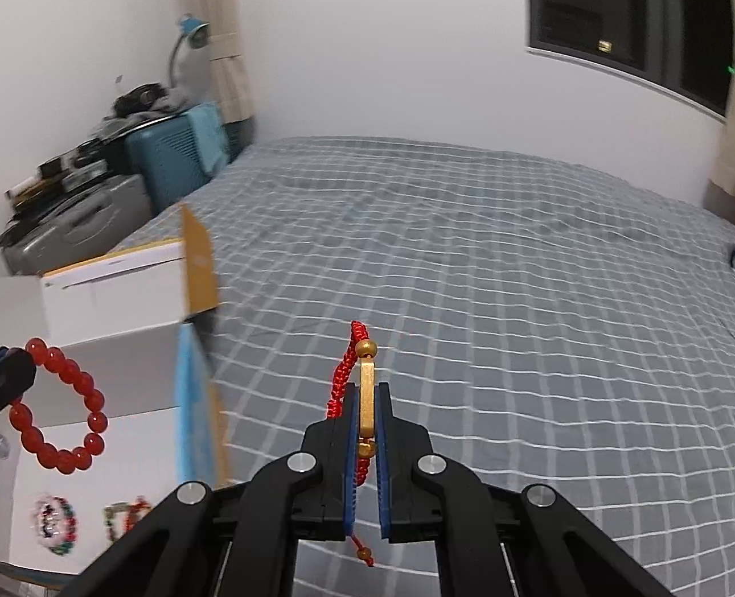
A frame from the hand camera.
Query: Quick one: depth of the spot at pixel [271, 248]?
A: 67 cm
B: 130 cm
Result: A
Query: how far away is the spot at pixel [432, 383] from the spot at pixel [417, 214]
A: 48 cm
B: 175 cm
C: 74 cm
D: 114 cm
Result: A
Query: From the camera's point of view, is the spot at pixel [561, 453] more than 70 cm away?
A: Yes
B: No
Result: B
Query: Distance from the spot at pixel [558, 194] to the spot at pixel [416, 151]?
A: 45 cm
B: 73 cm
Result: A
Query: How far does the camera sit from the spot at pixel [416, 151]?
A: 33 cm
B: 102 cm
C: 58 cm
Result: B
Query: Report the depth value at the spot at pixel [417, 214].
A: 142 cm
B: 78 cm
Result: B
Query: Which of the two, the spot at pixel [558, 194] or the spot at pixel [432, 383], is further from the camera?
A: the spot at pixel [432, 383]
B: the spot at pixel [558, 194]
Result: B
